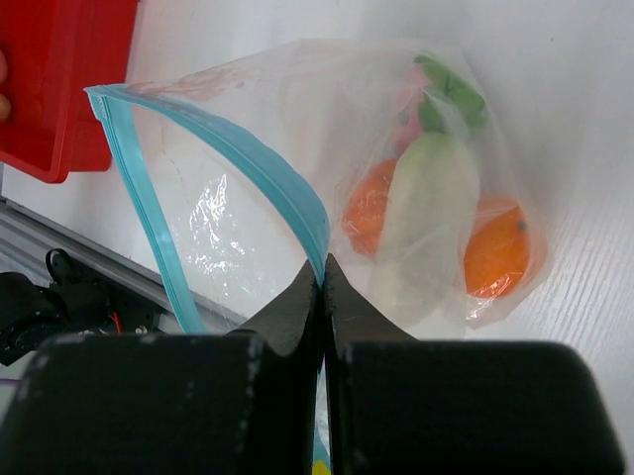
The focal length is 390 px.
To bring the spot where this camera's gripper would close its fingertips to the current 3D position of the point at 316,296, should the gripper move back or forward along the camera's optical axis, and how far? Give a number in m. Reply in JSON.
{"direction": "back", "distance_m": 0.038}

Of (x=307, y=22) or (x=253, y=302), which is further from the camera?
(x=253, y=302)

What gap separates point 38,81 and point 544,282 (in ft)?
2.166

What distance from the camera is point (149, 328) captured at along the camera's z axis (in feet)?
1.560

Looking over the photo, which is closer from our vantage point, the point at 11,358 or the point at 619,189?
the point at 619,189

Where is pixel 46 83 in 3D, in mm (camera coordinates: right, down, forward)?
(-375, -213, 522)

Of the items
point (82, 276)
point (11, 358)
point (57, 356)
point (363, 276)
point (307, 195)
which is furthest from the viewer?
point (82, 276)

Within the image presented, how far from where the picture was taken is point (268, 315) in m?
0.095

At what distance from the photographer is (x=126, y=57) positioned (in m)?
0.456

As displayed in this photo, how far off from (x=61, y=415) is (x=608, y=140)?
351 mm

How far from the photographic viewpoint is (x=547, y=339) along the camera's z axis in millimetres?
306

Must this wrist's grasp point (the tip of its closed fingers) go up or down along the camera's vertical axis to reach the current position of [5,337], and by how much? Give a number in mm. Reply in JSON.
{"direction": "down", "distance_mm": 82}

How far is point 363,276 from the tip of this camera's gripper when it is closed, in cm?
18.9

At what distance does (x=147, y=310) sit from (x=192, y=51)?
1.008ft

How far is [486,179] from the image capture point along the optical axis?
0.998 ft

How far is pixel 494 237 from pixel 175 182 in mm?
343

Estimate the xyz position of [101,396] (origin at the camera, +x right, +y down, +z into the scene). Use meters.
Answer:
(-0.018, 0.013, 0.032)

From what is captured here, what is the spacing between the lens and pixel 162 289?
0.480 m

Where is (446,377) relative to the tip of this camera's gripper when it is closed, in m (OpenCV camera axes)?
(0.012, -0.005, -0.117)

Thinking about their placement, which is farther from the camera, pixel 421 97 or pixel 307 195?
pixel 421 97

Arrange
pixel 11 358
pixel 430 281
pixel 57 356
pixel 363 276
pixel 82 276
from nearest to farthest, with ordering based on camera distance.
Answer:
1. pixel 57 356
2. pixel 430 281
3. pixel 363 276
4. pixel 11 358
5. pixel 82 276

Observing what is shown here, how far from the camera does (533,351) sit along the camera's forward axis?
34mm

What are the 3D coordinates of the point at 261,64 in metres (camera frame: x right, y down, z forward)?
(-0.061, -0.177, 0.389)

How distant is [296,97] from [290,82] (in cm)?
1.6

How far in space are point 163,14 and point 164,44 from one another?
33 millimetres

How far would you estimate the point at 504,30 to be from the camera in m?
0.301

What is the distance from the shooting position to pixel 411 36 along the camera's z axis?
0.329m
